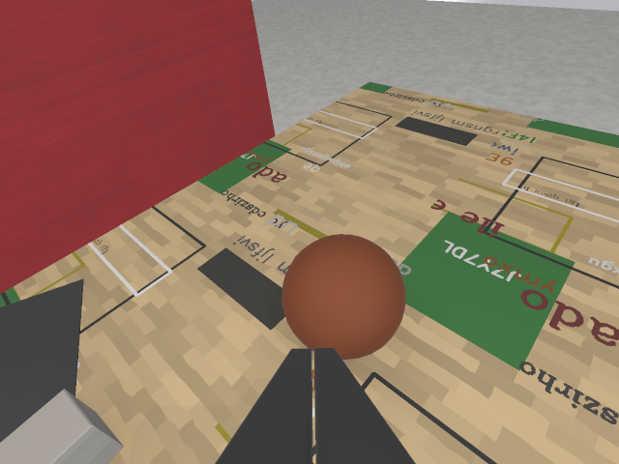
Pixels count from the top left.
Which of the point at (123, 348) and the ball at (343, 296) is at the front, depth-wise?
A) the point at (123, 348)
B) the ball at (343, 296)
B
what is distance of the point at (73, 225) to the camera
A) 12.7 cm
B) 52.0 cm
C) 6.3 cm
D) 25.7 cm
B
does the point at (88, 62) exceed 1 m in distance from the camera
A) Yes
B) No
B
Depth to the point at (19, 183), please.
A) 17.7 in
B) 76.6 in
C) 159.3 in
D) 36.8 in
A
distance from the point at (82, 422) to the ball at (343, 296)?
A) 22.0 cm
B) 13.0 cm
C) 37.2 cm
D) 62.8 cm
B
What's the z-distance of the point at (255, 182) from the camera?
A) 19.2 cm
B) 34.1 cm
B
